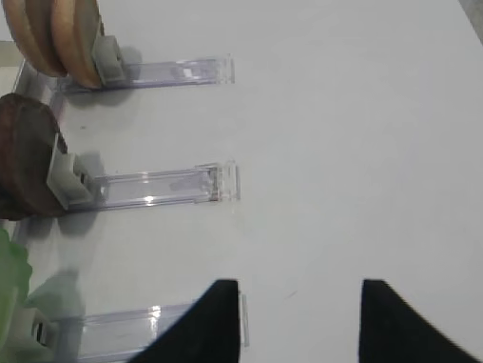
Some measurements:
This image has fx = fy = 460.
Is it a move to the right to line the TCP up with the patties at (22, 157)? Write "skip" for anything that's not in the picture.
No.
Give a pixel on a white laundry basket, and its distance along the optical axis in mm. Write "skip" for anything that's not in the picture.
skip
